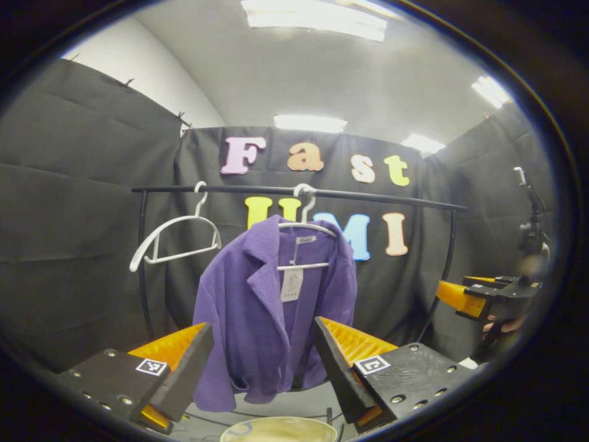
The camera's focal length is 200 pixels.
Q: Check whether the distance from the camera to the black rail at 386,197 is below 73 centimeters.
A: yes
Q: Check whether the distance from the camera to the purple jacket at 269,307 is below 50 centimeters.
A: yes
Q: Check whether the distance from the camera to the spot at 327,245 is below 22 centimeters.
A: no
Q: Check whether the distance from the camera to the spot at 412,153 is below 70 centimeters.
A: no
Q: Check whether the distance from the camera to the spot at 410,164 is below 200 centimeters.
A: yes
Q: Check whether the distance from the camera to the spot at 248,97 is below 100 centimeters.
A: no
